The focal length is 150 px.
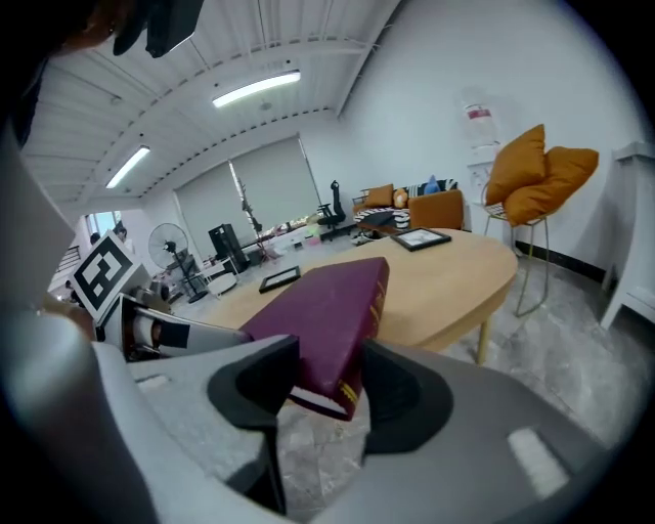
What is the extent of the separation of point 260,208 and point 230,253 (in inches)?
51.93

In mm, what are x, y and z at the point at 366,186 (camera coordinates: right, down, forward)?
(822, -1775, 3131)

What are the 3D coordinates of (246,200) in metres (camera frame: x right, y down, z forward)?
(-1.514, -1.231, 2.500)

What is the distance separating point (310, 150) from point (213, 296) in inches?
144.55

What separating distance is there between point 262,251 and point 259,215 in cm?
95.8

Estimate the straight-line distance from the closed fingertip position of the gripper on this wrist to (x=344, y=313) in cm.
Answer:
3.0

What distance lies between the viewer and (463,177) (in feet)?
3.540

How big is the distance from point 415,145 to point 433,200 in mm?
919

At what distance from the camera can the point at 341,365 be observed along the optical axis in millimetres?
90

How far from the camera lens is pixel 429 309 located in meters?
0.225

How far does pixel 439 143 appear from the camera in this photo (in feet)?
3.718

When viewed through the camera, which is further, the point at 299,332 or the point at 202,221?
the point at 202,221

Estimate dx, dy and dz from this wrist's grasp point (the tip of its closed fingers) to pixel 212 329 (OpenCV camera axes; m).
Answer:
(-0.086, -0.004, -0.005)

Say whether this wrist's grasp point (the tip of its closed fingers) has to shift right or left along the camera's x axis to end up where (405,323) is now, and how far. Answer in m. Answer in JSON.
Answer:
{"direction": "right", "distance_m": 0.125}

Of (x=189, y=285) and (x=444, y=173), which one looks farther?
(x=189, y=285)

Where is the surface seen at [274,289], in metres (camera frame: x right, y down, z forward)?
(-0.181, 0.072, 0.498)

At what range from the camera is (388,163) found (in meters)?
2.103

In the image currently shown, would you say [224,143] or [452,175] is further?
[224,143]

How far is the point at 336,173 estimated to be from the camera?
10.707 ft

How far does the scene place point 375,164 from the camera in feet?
8.064

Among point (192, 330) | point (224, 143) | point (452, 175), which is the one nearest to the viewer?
point (192, 330)

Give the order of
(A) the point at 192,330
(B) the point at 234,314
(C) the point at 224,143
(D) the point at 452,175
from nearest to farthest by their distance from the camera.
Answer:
(A) the point at 192,330 → (B) the point at 234,314 → (D) the point at 452,175 → (C) the point at 224,143

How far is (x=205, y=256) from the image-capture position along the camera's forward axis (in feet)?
11.447

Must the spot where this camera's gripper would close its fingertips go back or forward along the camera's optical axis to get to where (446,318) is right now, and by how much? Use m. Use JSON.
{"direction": "forward", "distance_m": 0.088}

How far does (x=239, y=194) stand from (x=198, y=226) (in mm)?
1415

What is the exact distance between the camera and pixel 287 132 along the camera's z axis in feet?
9.268

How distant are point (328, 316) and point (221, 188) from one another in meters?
4.386
